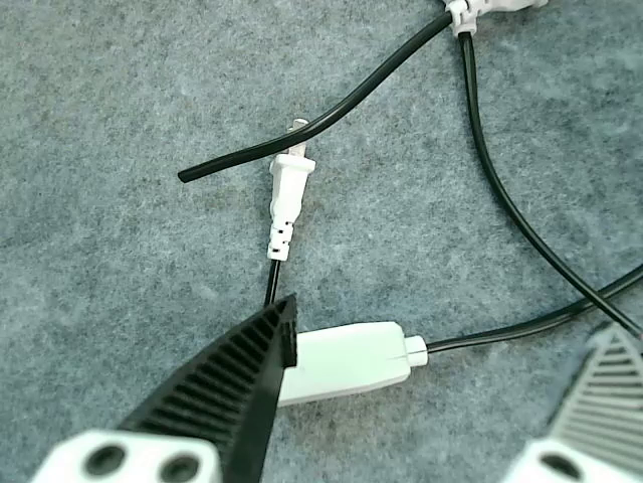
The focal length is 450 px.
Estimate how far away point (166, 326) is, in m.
0.18
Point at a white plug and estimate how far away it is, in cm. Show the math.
Location: (356, 357)
Edge pixels: (344, 326), (355, 393)
Span in pixels = √((355 − 344)² + (393 − 326)²) = 68 px
Physical span ≈ 2.0 cm
Depth = focal length × physical span ÷ span in pixels = 450 × 2.0 ÷ 68 = 13.2 cm
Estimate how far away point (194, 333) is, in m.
0.18
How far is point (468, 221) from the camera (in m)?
0.17
